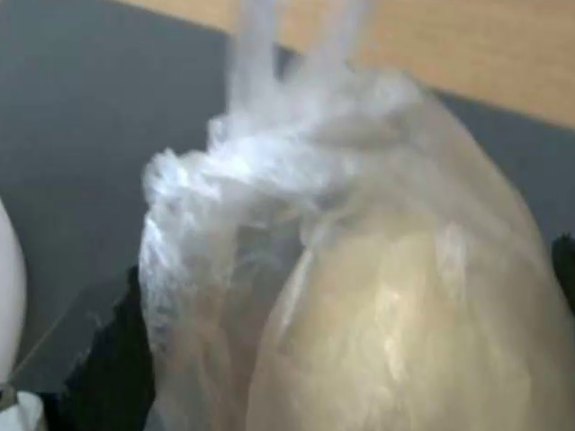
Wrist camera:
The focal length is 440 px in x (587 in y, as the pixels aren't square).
Estimate, in the real 3D scene, the distance from the spot at 10,13 to the spot at 570,210. Use a full sentence. Going straight from the spot at 10,13 to the spot at 570,210 covers 0.362 metres.
Range to the spot at 120,73? Use a full sentence. Along the camera's viewing axis, the spot at 120,73 is 0.267 metres out.
Based on this photo, what's the distance between the spot at 151,97 and the spot at 60,224? Use a full sentence. The spot at 60,224 lies at a distance from the spot at 151,97 of about 0.069 metres.
Looking from the camera, how much further away is the spot at 55,21 than the spot at 60,224? Use a full sentence. Behind the spot at 60,224, at a greater camera distance, sits the spot at 55,21, by 0.108 metres.
Say whether the spot at 570,210 is located less than 0.2 metres from the camera that shot this. Yes
depth of the spot at 10,13
Use a full sentence. The distance between the lens and the spot at 10,13 is 0.335 metres.
Depth to the spot at 151,97, please. Use a full sentence. Looking through the camera, the spot at 151,97 is about 0.247 metres away.
